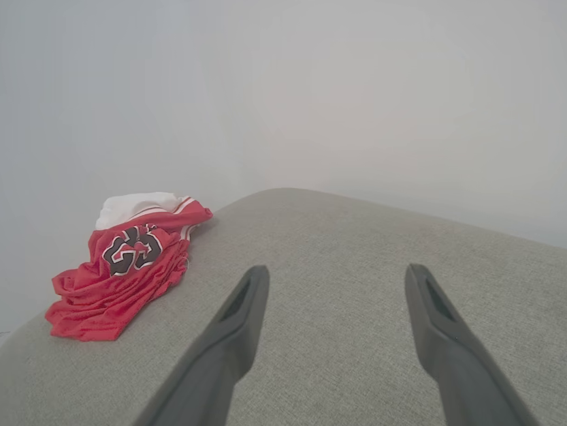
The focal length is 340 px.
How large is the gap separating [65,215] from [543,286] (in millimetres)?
942

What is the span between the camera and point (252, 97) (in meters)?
0.823

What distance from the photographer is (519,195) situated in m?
0.463

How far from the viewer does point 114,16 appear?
81.3 centimetres

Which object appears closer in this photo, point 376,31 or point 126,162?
point 376,31

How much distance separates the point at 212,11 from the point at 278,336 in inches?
29.58

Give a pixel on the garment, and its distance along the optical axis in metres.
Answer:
[118,272], 0.403 metres

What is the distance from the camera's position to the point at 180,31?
0.902m

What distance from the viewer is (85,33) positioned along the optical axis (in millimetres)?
789

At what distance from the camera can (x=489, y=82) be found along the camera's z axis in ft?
1.406

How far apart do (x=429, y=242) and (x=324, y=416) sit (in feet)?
0.750

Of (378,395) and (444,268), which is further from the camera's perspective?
(444,268)

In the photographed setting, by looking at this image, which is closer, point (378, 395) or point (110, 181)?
point (378, 395)

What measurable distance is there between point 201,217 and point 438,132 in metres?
0.394

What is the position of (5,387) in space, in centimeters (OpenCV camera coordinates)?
(-28.7, 18.1, 37.7)

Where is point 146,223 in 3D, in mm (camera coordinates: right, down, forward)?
(-181, 14, 479)

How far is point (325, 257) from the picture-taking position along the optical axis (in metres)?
0.402

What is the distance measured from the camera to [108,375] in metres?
0.340
